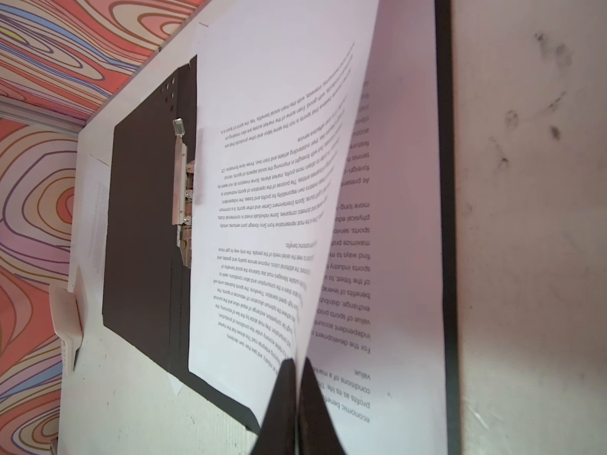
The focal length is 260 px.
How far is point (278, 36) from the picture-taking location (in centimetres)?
19.0

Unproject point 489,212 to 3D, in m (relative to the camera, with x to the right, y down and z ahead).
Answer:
(0.077, -0.006, 0.109)

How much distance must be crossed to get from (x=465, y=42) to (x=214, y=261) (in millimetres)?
212

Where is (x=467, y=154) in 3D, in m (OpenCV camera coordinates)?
(0.072, -0.030, 0.115)

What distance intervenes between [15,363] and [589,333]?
3.013ft

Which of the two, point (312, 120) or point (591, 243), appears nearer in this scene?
point (591, 243)

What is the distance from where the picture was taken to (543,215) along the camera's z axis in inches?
3.92

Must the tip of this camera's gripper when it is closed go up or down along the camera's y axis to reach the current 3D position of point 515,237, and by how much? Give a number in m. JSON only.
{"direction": "up", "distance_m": 0.047}

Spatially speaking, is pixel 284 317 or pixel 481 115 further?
pixel 284 317

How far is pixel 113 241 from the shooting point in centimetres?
38.4

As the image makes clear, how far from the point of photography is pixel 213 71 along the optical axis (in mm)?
241

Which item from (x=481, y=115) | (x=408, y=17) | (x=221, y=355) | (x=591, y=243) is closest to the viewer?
(x=591, y=243)

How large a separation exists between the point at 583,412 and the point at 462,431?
0.040 metres

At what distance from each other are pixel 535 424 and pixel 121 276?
43.4 centimetres

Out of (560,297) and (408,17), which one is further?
(408,17)

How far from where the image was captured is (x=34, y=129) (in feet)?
1.874

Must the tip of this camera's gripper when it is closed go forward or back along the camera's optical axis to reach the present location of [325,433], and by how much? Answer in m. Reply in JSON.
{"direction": "back", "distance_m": 0.033}

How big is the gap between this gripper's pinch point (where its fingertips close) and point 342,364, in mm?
61

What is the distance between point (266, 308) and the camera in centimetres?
18.0

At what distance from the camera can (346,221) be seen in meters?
0.147

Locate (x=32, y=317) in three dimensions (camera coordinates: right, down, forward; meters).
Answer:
(-0.638, 0.199, 0.569)

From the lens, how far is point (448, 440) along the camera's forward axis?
11.2cm

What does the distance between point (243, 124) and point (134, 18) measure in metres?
0.276

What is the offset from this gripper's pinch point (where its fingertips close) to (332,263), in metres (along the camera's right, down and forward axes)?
(0.022, -0.030, 0.057)

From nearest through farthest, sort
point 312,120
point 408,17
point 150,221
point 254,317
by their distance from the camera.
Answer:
1. point 408,17
2. point 312,120
3. point 254,317
4. point 150,221

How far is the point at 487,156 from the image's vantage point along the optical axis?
0.111 meters

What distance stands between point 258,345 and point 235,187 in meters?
0.116
